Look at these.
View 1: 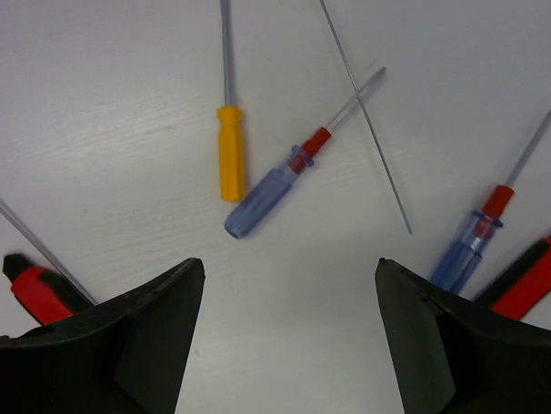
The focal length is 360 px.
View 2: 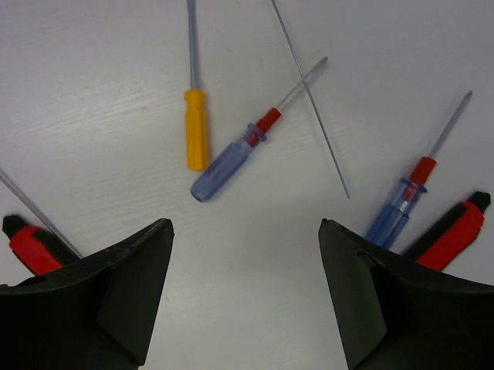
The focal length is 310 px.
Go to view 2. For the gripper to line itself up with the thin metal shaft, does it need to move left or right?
right

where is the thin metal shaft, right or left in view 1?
right

